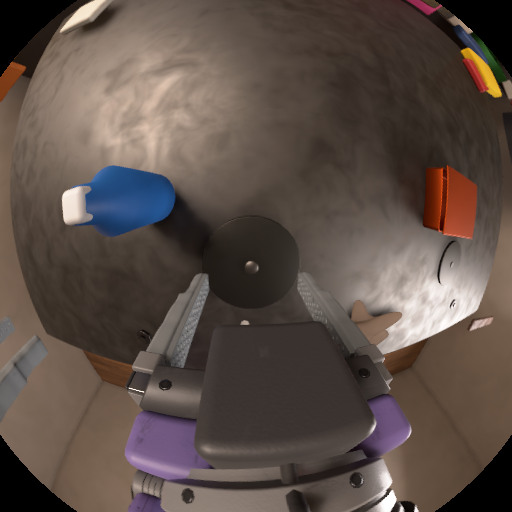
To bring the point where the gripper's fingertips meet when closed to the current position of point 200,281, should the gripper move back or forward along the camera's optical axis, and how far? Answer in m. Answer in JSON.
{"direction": "back", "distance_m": 0.021}

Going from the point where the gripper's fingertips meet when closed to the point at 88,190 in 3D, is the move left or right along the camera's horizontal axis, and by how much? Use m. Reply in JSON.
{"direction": "left", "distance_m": 0.122}

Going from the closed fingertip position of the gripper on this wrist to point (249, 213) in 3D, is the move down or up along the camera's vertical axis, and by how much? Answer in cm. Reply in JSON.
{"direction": "up", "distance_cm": 8.0}

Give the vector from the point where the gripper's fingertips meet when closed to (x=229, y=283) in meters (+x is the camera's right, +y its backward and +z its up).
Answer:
(-0.036, -0.098, -0.016)

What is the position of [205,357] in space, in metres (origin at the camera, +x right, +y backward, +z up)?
(-0.099, -0.323, -0.199)

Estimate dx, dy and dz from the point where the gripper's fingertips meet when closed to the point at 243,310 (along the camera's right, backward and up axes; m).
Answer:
(-0.018, -0.125, -0.064)

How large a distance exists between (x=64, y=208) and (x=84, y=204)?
2.2 centimetres

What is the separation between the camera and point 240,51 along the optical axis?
0.16 metres

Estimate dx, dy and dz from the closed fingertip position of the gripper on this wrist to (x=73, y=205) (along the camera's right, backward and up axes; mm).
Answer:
(-129, 81, 60)

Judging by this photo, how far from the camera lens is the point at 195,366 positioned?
0.33 metres

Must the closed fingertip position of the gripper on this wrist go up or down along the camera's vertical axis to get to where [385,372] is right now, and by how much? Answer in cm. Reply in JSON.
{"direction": "down", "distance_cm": 2.7}

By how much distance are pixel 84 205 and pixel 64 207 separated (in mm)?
22

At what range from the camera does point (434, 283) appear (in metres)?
0.31

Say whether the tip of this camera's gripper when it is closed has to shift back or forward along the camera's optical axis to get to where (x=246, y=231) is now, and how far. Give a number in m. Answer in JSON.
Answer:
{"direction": "forward", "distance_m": 0.077}

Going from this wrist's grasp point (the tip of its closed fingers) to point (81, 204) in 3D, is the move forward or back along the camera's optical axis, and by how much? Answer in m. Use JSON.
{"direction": "back", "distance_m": 0.077}

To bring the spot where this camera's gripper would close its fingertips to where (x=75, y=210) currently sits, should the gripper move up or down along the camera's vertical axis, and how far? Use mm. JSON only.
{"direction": "up", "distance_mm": 56}

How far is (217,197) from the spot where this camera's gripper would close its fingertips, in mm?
132

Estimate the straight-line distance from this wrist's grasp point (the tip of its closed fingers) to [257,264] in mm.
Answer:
89

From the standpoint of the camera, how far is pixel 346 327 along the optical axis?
89 mm

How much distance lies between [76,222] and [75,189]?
0.03 m
